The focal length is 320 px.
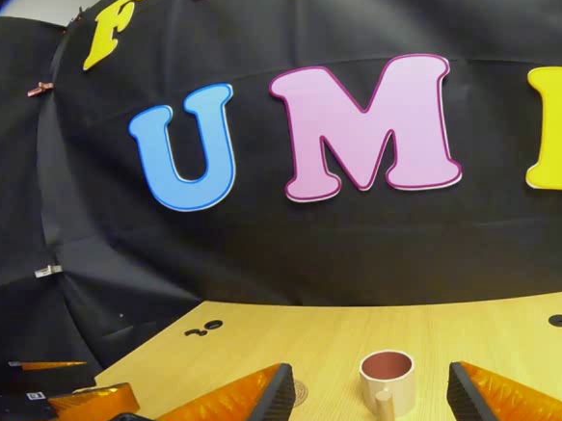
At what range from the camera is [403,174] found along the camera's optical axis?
595 mm

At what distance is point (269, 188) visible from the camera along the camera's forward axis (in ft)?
2.308

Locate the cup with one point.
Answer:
[387,377]

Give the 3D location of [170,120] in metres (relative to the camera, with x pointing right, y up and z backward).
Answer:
(-0.289, 0.250, -0.718)

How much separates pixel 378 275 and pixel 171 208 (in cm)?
56.9

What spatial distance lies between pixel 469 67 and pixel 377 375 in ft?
2.210

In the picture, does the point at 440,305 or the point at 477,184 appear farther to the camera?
the point at 440,305

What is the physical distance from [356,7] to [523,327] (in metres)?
0.859

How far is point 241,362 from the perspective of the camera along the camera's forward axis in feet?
1.955

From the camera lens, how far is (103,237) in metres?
0.912

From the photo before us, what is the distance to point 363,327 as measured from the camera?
64.9cm

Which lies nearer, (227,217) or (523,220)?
(523,220)

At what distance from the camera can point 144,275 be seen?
3.052 ft

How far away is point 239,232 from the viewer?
777 mm

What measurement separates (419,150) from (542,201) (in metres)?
0.309

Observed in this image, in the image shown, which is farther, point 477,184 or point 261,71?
point 261,71

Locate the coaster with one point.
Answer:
(300,394)

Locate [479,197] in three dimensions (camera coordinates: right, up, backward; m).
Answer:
(0.407, 0.038, -0.550)

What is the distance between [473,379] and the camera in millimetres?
99
